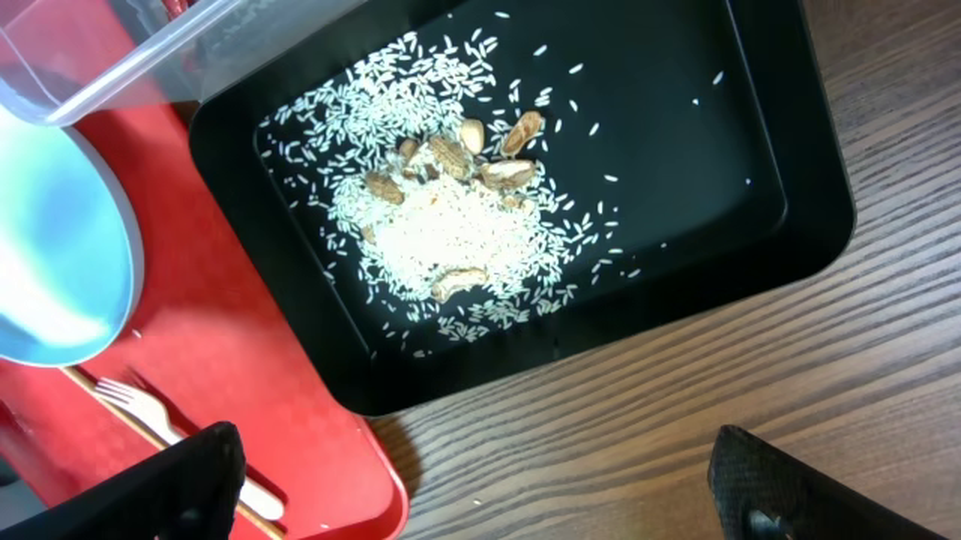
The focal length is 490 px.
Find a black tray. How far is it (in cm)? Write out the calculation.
Location: (756, 233)
Edges: (246, 249), (816, 69)
Size in the image = sqrt((816 - 246)^2 + (249 - 69)^2) = 598 px
Real size ≈ 27.6 cm
Distance = focal length * real size / size in the image = 490 * 27.6 / 598 = 22.6 cm
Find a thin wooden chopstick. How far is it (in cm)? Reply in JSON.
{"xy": [71, 372], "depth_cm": 34.3}
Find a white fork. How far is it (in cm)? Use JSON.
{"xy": [111, 390], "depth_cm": 34.2}
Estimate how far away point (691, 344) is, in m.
0.28
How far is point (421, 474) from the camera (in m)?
0.34
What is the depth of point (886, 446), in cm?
27.7
